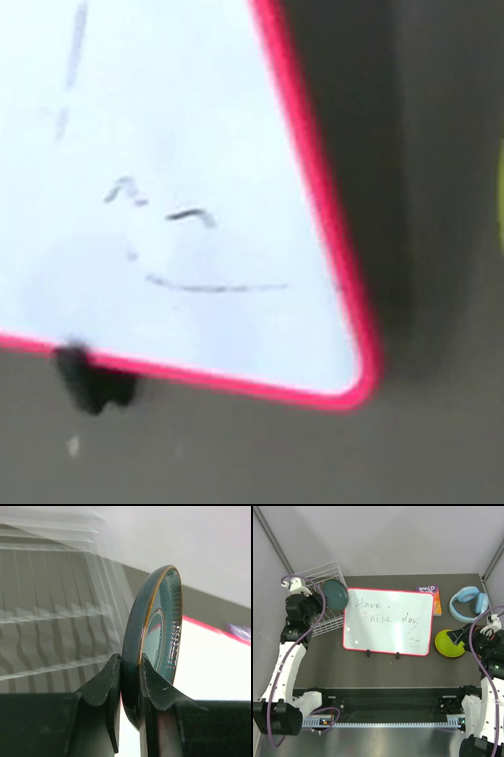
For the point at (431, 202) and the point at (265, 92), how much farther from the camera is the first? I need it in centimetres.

7.1 cm

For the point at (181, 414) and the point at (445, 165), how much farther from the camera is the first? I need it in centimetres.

6.5 cm

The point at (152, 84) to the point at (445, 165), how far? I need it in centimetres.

10.8 cm

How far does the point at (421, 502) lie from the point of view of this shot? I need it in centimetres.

34.4 cm

